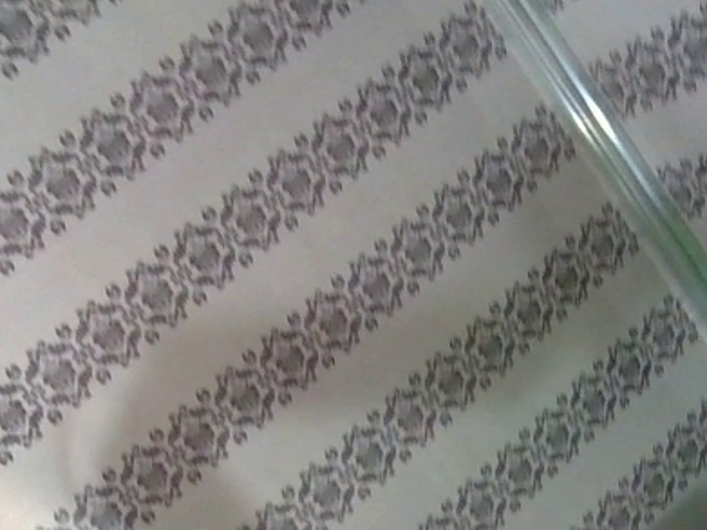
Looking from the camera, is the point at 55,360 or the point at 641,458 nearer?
the point at 55,360

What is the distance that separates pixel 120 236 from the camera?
0.680 m

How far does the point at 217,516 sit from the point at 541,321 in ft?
1.352

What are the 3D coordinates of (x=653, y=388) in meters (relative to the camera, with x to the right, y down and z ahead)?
(0.355, 0.146, 0.842)

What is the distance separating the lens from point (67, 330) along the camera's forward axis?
2.178 feet

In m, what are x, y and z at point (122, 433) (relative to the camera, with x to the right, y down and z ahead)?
(-0.226, 0.164, 0.675)

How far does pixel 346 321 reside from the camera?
29.23 inches

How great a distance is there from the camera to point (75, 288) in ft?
2.187

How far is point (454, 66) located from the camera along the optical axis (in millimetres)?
785

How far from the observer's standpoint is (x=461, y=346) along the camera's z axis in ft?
2.554

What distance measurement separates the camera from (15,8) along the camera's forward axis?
2.153ft

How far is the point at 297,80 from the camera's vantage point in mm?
735

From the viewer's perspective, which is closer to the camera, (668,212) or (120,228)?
(120,228)

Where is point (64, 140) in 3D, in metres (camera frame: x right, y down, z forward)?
(-0.271, -0.116, 0.667)

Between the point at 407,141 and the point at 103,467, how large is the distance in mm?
453

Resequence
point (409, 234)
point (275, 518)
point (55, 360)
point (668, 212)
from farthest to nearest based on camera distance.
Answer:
point (668, 212) > point (409, 234) > point (275, 518) > point (55, 360)

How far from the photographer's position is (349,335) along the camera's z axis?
2.439 ft

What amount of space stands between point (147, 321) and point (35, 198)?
0.153m

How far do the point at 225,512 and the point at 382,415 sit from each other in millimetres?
192

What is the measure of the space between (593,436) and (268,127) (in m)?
0.504

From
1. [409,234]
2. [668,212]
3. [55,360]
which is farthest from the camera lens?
[668,212]

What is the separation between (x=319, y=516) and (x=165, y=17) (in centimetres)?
52.1

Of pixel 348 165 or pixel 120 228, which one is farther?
pixel 348 165
